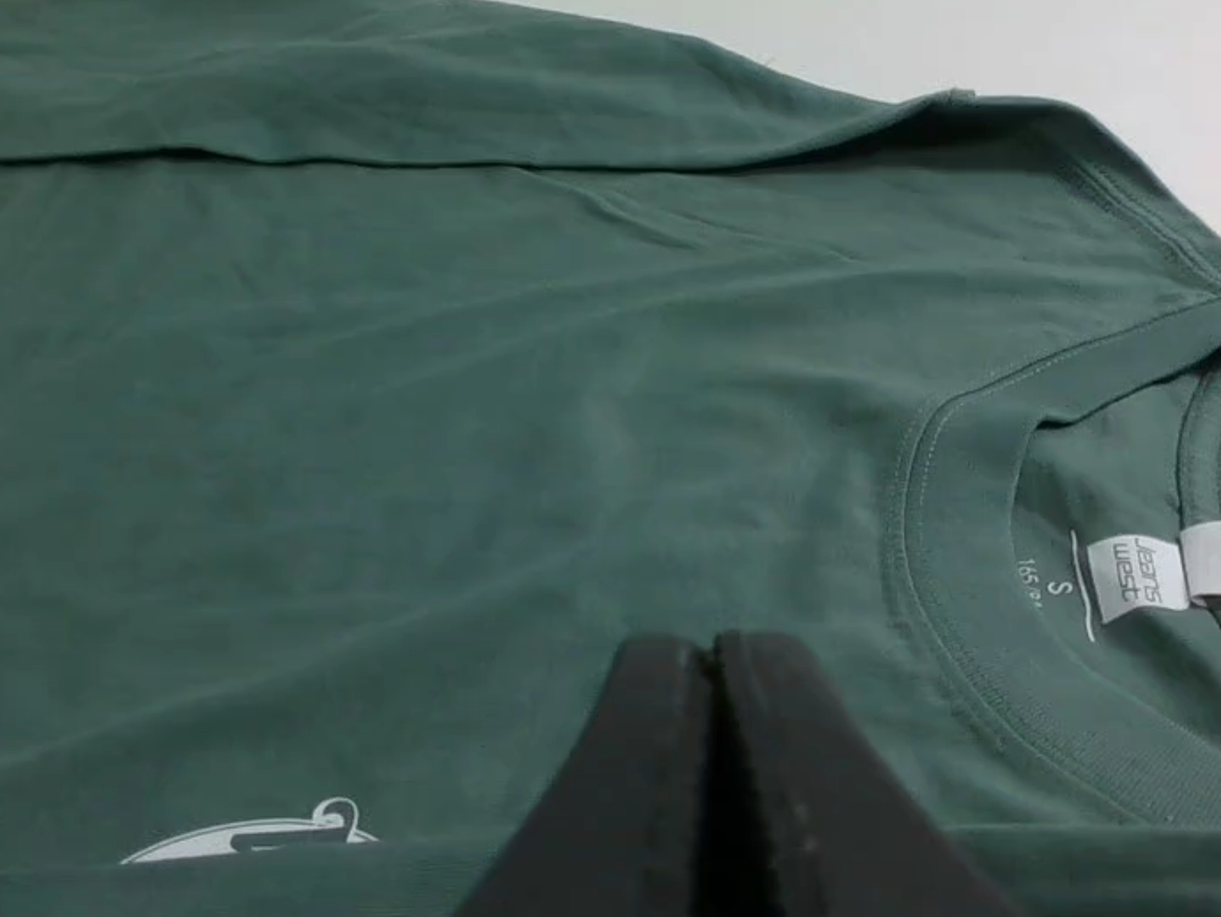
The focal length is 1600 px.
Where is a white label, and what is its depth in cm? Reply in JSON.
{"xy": [1133, 560], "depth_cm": 31.2}
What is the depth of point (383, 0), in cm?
58.5
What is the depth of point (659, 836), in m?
0.086
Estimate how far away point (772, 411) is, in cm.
37.4
